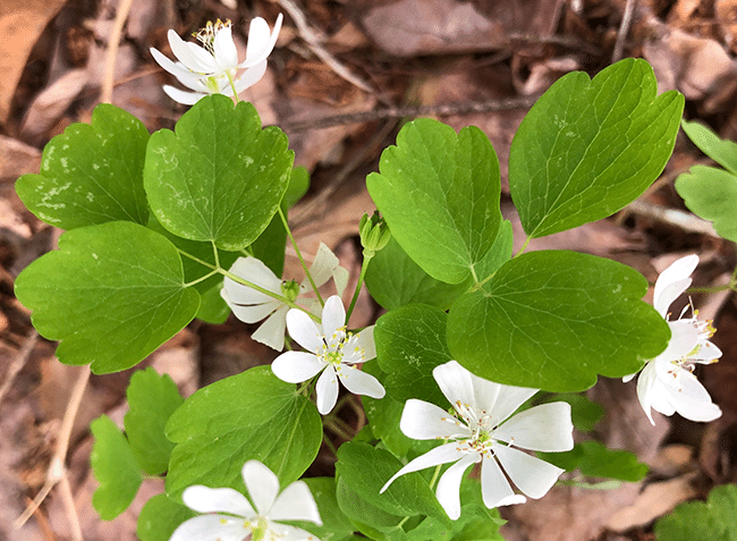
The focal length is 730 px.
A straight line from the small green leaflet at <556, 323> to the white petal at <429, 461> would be 20 mm long.
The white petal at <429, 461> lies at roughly 80 mm from the camera.
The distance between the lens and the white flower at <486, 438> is 84 mm.
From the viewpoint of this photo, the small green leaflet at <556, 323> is 74 mm away.
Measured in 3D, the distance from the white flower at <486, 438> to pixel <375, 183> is 32 mm.
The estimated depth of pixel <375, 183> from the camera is 78 mm.
